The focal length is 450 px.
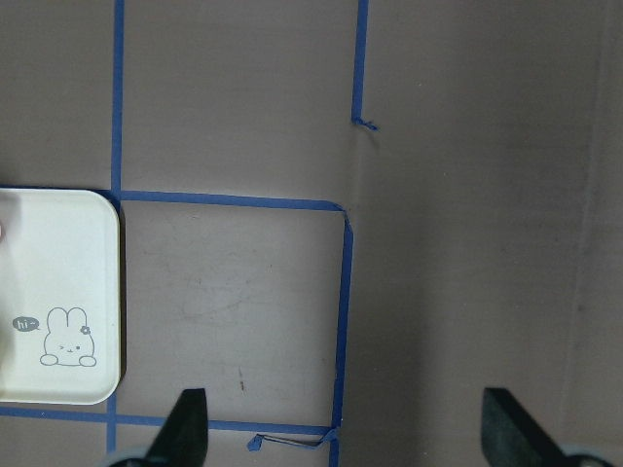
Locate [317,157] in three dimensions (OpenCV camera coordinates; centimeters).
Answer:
(0.2, -7.7, 45.6)

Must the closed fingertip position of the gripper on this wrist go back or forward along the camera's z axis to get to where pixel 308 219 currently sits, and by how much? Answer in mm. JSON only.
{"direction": "forward", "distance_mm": 301}

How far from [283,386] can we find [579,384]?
0.314 meters

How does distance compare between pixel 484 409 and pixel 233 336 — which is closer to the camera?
pixel 484 409

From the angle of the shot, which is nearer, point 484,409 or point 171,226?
point 484,409

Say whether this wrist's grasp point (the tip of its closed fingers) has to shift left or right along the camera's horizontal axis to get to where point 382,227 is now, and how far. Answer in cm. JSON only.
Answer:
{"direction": "right", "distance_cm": 5.6}

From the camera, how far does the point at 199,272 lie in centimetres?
46.7

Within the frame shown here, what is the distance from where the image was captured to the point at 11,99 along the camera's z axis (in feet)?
1.491

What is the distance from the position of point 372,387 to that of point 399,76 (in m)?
0.322

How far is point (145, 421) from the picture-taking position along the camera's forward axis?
48.1 centimetres

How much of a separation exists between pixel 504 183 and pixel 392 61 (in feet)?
0.548

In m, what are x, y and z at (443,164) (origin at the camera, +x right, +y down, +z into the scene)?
(0.129, -0.069, 0.456)

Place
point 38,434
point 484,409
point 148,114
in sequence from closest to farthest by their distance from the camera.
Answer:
point 484,409
point 148,114
point 38,434

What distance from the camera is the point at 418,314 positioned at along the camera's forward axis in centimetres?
46.9

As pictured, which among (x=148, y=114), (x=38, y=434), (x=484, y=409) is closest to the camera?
(x=484, y=409)

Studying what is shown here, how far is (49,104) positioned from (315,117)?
270 millimetres

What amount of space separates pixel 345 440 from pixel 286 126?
335 mm

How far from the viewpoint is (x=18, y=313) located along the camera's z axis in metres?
0.471

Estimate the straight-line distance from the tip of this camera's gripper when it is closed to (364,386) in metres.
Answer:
0.335

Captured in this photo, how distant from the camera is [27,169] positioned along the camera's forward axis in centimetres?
46.0

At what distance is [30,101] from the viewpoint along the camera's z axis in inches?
17.89

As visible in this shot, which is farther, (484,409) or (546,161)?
(546,161)

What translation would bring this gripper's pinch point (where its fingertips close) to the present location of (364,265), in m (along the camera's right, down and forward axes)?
(0.039, -0.025, 0.305)

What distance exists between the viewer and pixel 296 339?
1.549 feet

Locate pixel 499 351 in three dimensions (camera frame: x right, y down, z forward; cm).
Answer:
(19.3, 12.5, 47.2)

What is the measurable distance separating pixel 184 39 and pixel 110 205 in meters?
0.183

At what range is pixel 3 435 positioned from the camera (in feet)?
1.586
